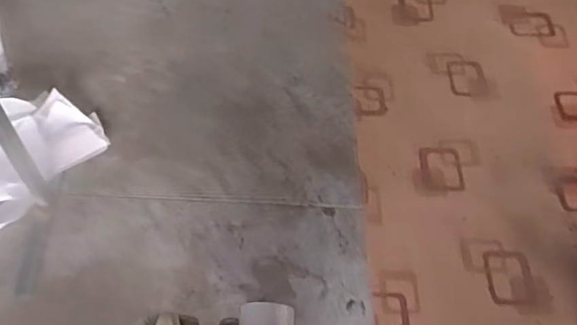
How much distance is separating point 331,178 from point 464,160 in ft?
1.627

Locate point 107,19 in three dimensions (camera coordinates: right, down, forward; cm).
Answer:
(-73.6, -57.5, 199.4)

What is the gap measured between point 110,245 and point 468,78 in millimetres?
1479

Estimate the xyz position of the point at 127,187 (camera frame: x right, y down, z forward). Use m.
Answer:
(-0.547, 0.085, 1.630)

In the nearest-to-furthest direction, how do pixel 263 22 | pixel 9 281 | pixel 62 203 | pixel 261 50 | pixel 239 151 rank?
1. pixel 9 281
2. pixel 62 203
3. pixel 239 151
4. pixel 261 50
5. pixel 263 22

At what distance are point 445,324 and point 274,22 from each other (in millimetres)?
1393

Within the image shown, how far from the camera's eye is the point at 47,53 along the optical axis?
6.048ft

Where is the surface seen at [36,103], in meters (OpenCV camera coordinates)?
(-0.870, -0.203, 1.654)

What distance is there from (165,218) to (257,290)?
383 mm

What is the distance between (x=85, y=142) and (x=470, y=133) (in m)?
1.375

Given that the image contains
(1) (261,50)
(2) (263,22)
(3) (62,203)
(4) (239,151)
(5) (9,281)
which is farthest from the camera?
(2) (263,22)

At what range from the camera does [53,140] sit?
1.657 meters

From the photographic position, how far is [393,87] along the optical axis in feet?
6.568

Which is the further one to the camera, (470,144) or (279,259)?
(470,144)

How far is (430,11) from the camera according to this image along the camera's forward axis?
7.567ft

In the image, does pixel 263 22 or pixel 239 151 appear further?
pixel 263 22

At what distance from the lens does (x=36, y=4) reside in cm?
191.4

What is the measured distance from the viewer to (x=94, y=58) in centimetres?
190.0

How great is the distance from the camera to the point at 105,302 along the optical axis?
1.431m

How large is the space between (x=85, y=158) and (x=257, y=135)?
60.4 cm

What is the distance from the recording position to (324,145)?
1789 millimetres

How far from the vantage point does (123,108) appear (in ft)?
5.986

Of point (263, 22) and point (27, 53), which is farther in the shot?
point (263, 22)
